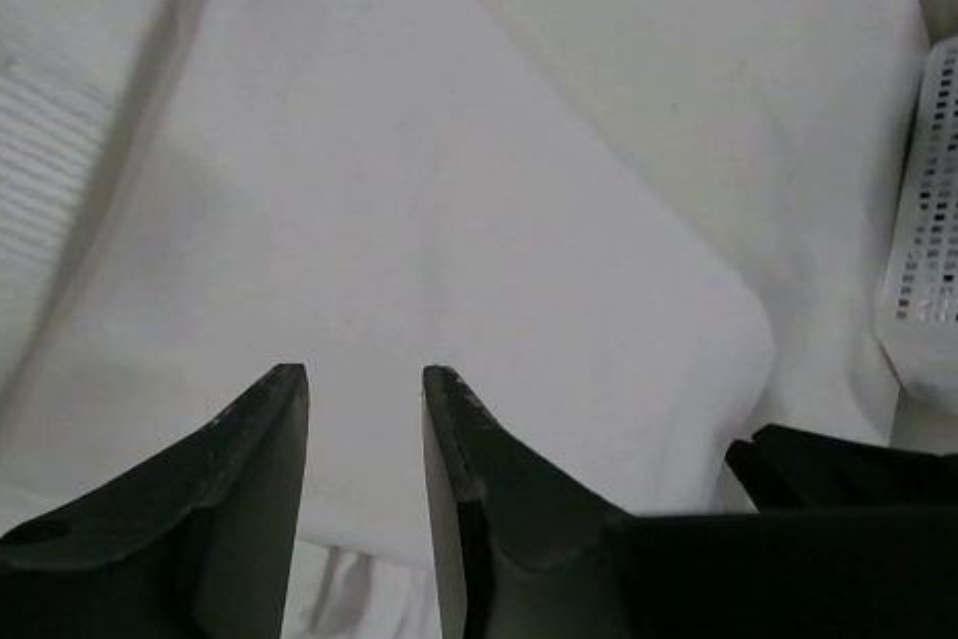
Find: distance between gripper tips and the clothes seen at 422,202. Use metres. Answer in a sentence.
Answer:
Right now, the clothes seen at 422,202 is 0.099 meters from the gripper tips.
